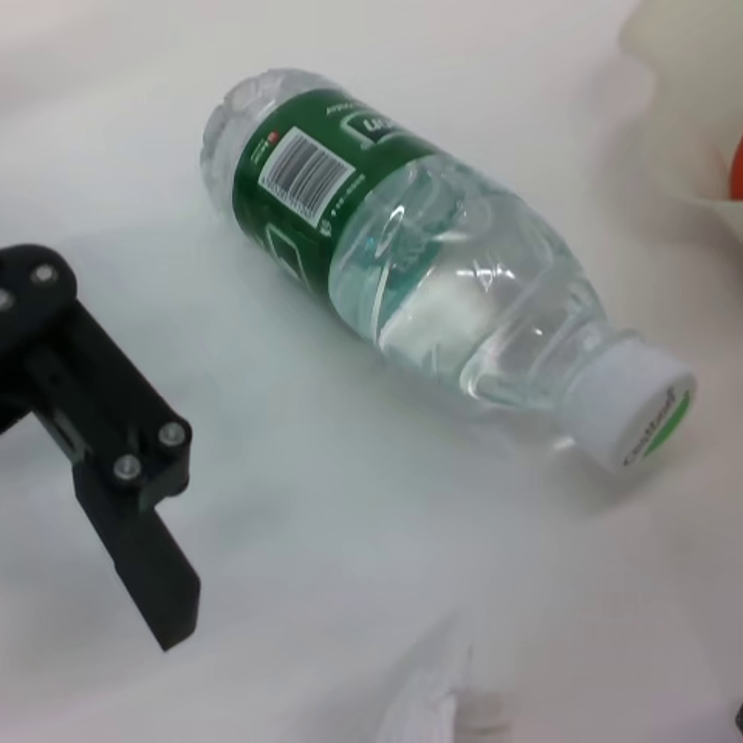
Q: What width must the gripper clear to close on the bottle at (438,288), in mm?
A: It's about 58 mm across.
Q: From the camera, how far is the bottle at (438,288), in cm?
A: I'd say 25.5 cm.
